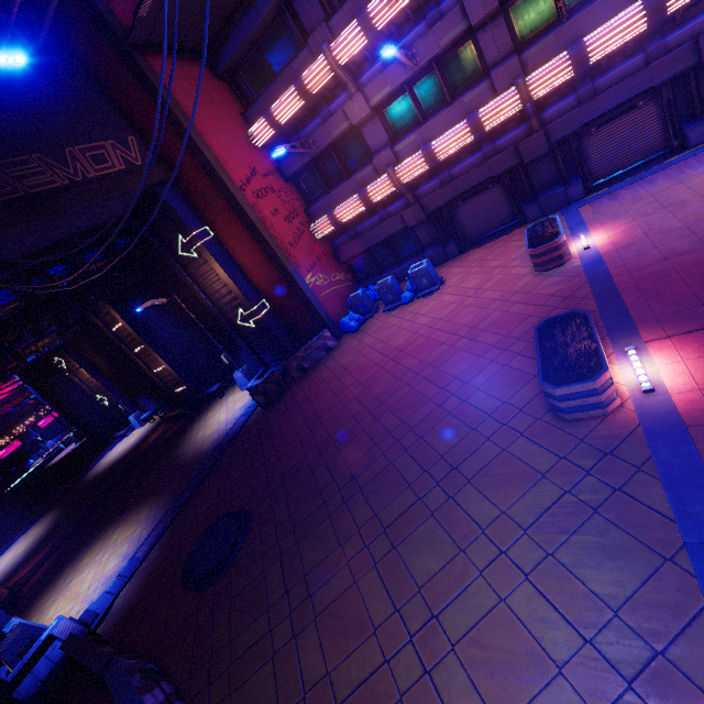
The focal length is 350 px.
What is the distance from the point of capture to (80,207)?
434 inches

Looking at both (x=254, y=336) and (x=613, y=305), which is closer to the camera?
(x=613, y=305)

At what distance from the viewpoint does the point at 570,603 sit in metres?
4.25

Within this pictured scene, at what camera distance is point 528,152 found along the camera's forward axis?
42.5 feet

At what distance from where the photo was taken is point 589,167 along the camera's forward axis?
1320 cm

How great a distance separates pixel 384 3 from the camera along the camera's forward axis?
11.5 meters

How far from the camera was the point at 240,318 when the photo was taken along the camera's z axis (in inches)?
662

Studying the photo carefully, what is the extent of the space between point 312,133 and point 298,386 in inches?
434

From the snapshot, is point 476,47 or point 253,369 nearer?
point 476,47

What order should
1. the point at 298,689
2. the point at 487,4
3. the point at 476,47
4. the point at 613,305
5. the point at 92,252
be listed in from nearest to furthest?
1. the point at 298,689
2. the point at 613,305
3. the point at 487,4
4. the point at 476,47
5. the point at 92,252

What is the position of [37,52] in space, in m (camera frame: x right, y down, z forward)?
(-10.17, -9.71, 11.40)

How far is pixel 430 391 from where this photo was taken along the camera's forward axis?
922cm

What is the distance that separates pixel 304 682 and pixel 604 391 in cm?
645

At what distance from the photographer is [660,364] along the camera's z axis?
6.08m

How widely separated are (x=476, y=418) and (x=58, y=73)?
17.3 m

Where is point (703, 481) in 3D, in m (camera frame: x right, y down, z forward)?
(4.43, 1.63, 4.44)

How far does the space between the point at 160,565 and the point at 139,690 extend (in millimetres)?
4526

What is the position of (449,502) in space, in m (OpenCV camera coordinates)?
(1.74, 2.68, 6.29)

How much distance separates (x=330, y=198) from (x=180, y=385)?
14662 mm

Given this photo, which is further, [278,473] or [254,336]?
[254,336]

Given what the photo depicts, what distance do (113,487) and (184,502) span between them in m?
8.73

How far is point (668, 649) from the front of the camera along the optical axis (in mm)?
3541

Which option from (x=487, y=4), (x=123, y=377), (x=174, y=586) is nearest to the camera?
(x=174, y=586)
